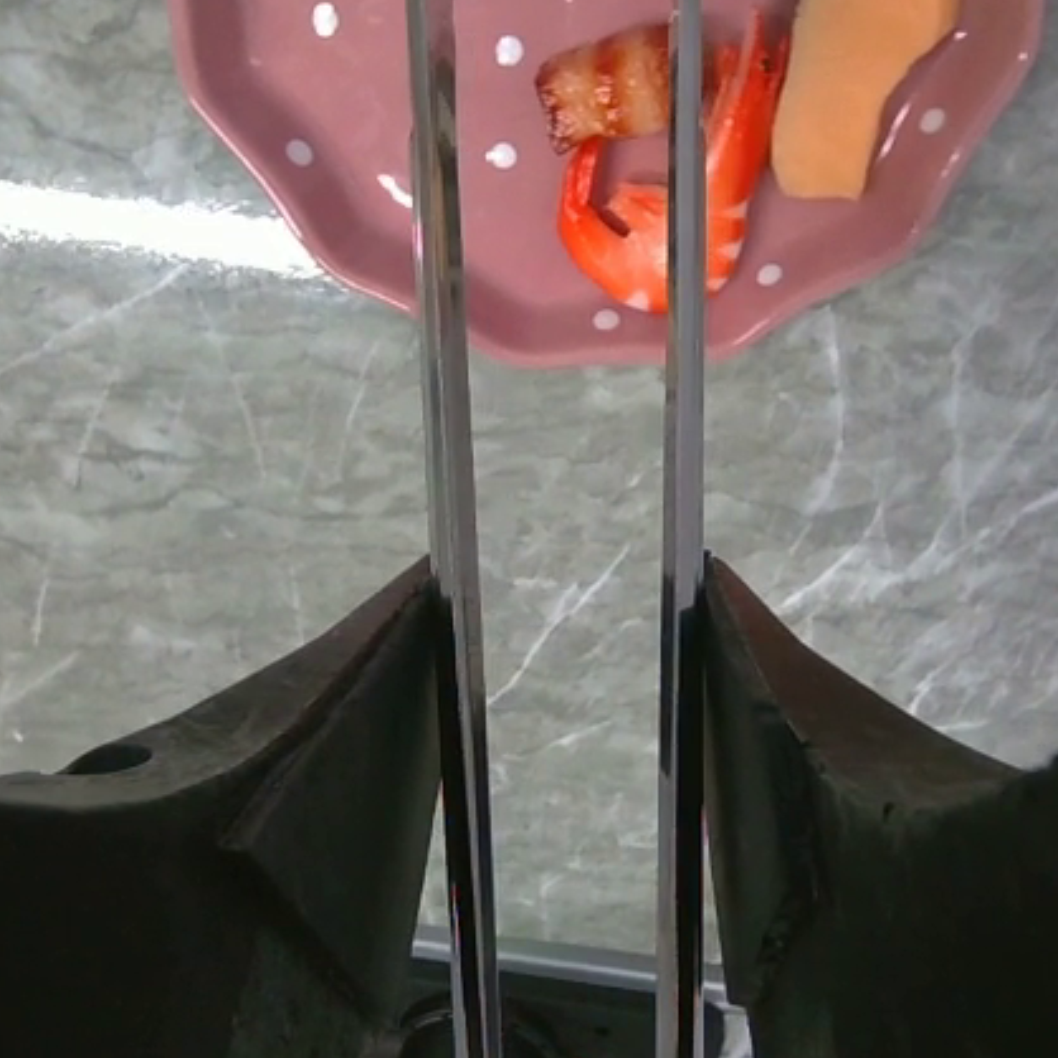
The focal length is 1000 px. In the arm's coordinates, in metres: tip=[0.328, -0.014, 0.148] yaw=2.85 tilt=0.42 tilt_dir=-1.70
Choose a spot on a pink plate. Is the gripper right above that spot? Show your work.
Pink plate: pixel (284, 6)
Where the gripper would land: (623, 320)
Error right in the image ≈ -0.081 m
Error up in the image ≈ 0.074 m
Image right, in the arm's axes = (cos(yaw), sin(yaw)) = (cos(2.85), sin(2.85)) = (-0.958, 0.287)
Image up, in the arm's axes = (-sin(yaw), cos(yaw)) = (-0.287, -0.958)
Move = error right × image right + error up × image up = -0.081 × (-0.958, 0.287) + 0.074 × (-0.287, -0.958) = (0.056, -0.094) m
Target = tip + move = (0.328, -0.014) + (0.056, -0.094) = (0.384, -0.108) m
Distance to move = √(0.056² + (-0.094)²) = 0.109 m
Lined up (within 0.02 m)? 0.109 ≥ 0.02, so no
